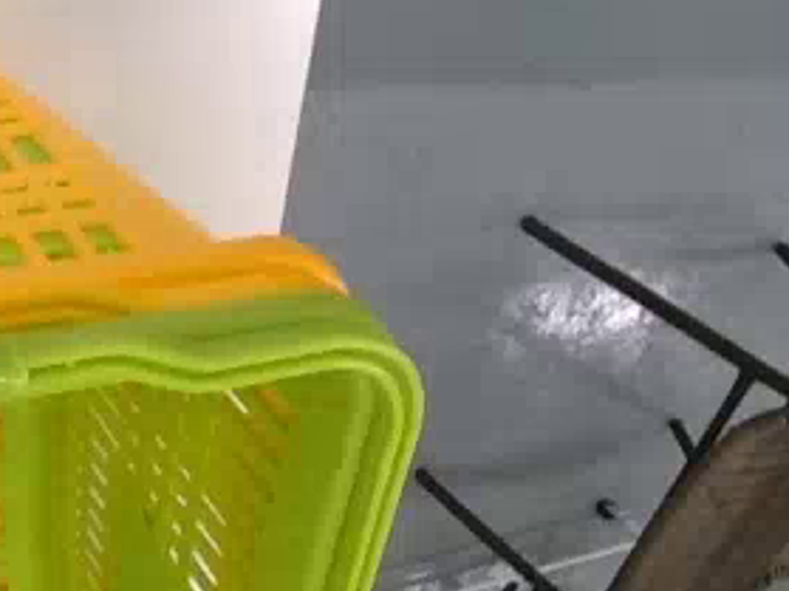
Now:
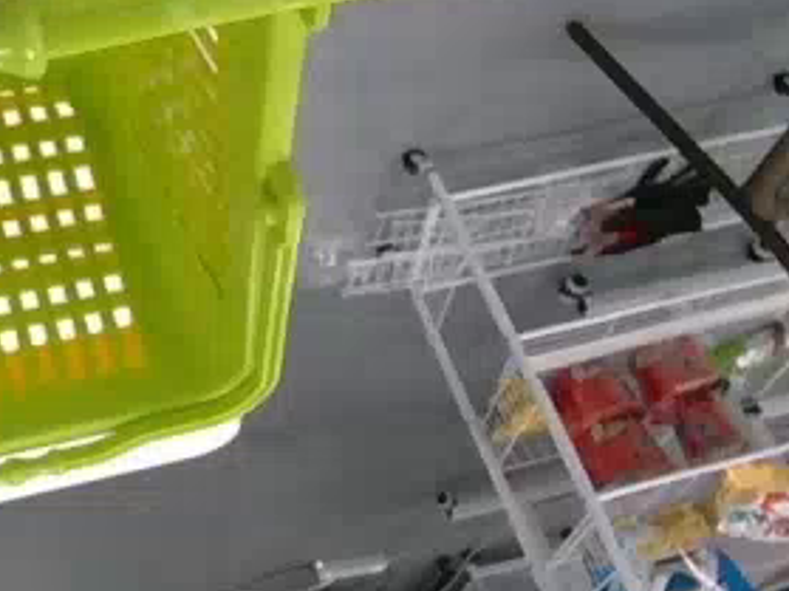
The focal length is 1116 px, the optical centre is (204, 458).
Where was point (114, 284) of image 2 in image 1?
out of view
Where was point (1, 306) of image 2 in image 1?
out of view
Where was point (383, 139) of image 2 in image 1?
hidden
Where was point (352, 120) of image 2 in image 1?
hidden
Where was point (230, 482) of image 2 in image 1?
out of view
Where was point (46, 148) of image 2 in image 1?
out of view
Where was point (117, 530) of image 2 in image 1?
out of view
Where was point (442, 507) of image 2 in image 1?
out of view
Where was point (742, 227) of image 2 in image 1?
out of view
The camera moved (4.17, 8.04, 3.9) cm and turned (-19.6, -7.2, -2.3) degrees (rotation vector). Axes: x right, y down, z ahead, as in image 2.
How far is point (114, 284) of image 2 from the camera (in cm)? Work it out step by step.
Match in image 1: out of view, so can't triangulate
Depth by eye ~ 47.0 cm
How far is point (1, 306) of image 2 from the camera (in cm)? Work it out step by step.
Match in image 1: out of view, so can't triangulate
Depth by eye ~ 46.3 cm
